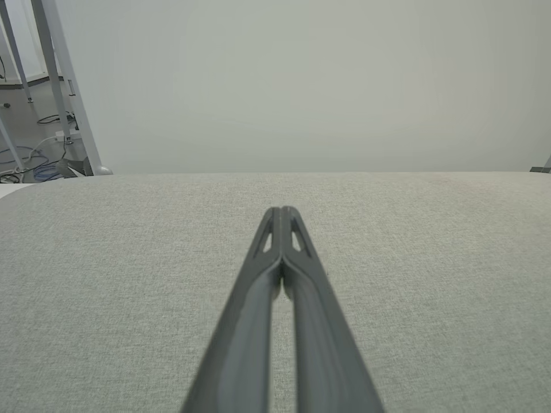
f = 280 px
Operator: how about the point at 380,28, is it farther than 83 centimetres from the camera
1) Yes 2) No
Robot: 2
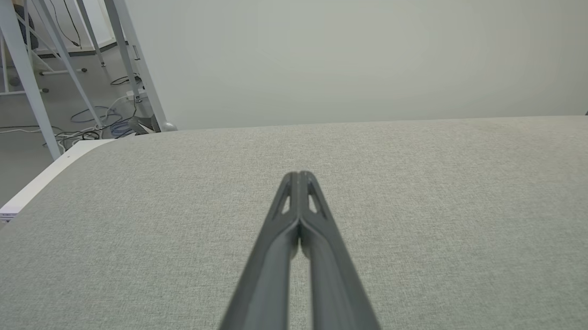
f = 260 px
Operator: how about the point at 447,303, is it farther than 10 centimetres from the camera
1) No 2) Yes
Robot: 2
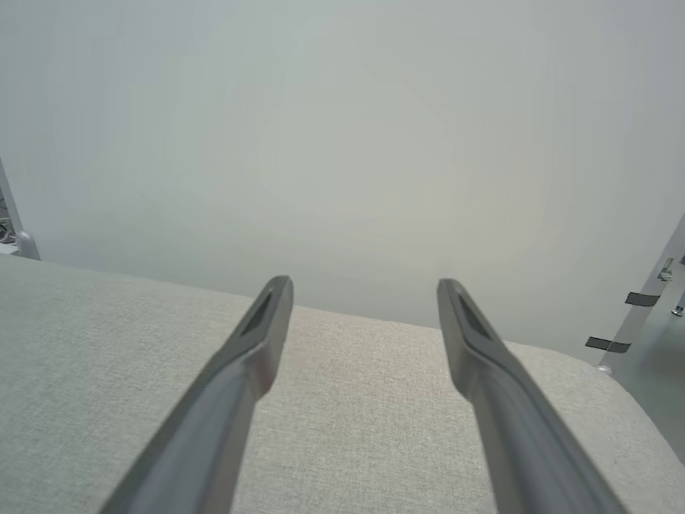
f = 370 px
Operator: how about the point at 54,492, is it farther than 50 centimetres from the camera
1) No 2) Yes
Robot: 1
